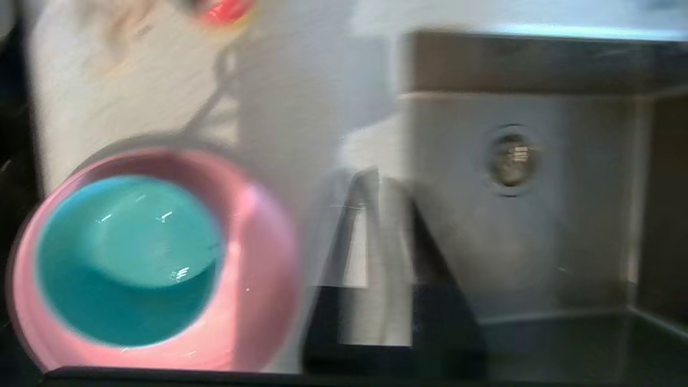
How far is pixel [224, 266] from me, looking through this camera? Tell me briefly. The z-distance from the camera to pixel [224, 266] is 270 millimetres.
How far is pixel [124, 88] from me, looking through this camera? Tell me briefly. The z-distance from the camera to pixel [124, 88] is 248 millimetres.
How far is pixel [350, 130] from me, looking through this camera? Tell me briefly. The z-distance from the camera to pixel [350, 130] is 285 millimetres.
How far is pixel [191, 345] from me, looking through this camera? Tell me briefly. The z-distance from the camera to pixel [191, 345] is 270 millimetres.
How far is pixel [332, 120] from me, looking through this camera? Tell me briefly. The z-distance from the camera to pixel [332, 120] is 282 millimetres.
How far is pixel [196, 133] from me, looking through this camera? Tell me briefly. The z-distance from the camera to pixel [196, 133] is 260 millimetres.
